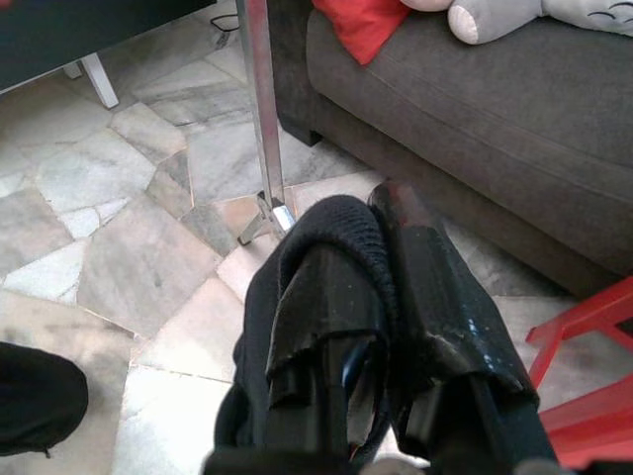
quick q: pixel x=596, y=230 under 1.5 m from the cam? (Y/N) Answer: Y
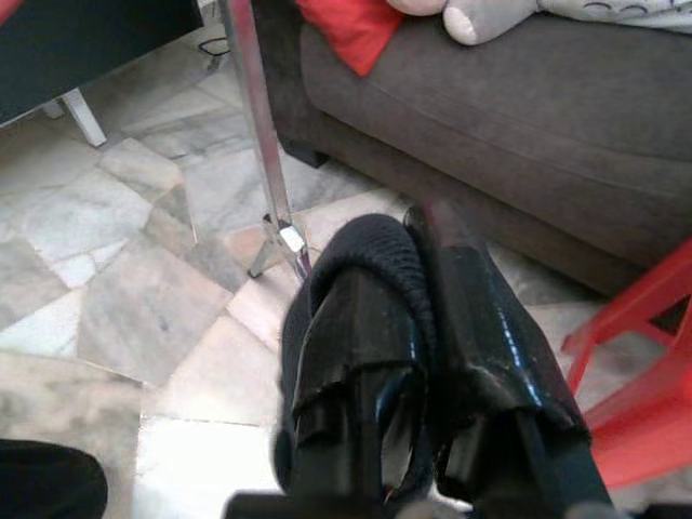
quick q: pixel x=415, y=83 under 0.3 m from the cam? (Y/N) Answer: N
